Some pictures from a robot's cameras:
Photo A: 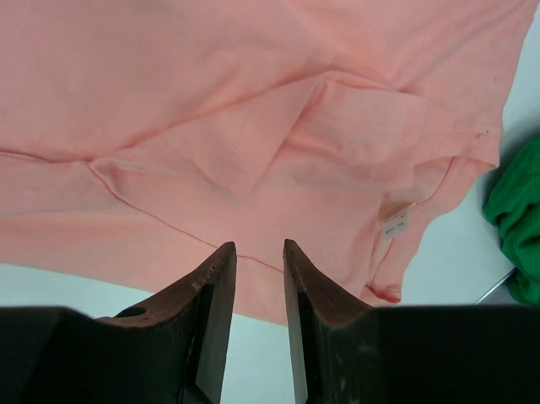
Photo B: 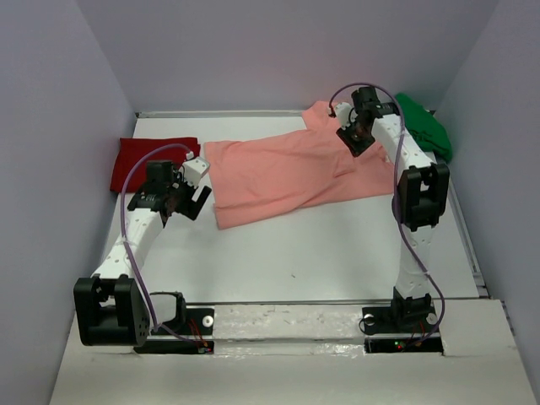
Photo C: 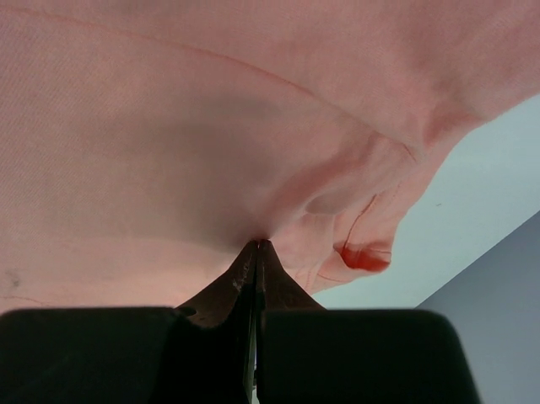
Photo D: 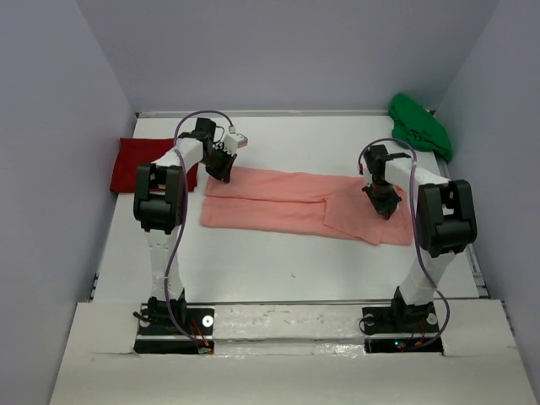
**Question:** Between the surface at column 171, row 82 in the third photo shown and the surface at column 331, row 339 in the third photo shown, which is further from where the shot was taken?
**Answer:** the surface at column 171, row 82 in the third photo shown

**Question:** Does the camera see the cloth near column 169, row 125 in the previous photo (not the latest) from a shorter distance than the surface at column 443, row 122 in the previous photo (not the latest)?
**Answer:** yes

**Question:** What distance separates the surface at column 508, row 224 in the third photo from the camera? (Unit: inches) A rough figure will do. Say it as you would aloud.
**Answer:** ten inches

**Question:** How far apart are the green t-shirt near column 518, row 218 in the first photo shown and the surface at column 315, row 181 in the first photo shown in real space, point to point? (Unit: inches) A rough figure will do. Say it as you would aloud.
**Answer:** seven inches

